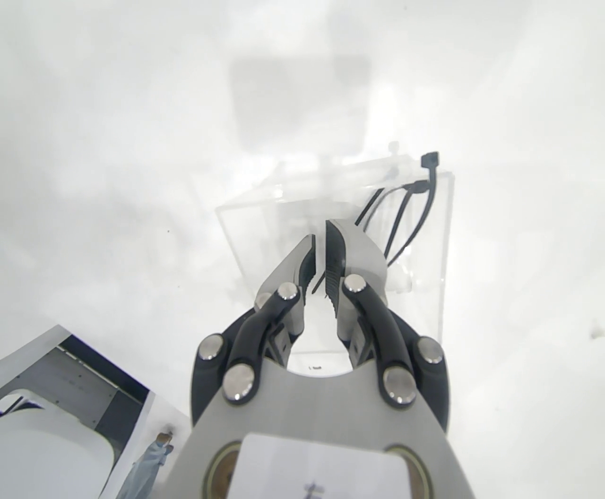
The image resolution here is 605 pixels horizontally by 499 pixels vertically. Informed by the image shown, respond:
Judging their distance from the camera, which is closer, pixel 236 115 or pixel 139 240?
pixel 236 115

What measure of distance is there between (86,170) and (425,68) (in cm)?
20.0

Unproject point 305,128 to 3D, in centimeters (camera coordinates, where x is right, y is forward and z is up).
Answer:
(-0.8, 10.8, 5.4)

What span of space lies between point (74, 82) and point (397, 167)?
17.7cm

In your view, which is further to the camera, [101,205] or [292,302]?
[101,205]

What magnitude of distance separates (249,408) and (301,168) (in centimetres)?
10.3

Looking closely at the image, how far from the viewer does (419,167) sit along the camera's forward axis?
4.35 inches

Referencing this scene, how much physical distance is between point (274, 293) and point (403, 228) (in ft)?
0.278

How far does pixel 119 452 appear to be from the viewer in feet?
1.053

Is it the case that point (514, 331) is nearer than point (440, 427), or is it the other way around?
point (440, 427)

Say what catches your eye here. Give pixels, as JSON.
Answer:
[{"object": "zip tie", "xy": [419, 187]}]

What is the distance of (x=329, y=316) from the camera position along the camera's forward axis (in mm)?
164

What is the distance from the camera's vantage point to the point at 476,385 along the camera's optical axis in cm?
18.1

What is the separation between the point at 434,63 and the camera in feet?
0.302

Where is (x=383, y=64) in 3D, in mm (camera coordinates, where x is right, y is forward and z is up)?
(28, 94, 76)

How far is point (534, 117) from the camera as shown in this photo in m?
0.096

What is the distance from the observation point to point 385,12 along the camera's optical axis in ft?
0.285

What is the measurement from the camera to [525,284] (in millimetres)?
133
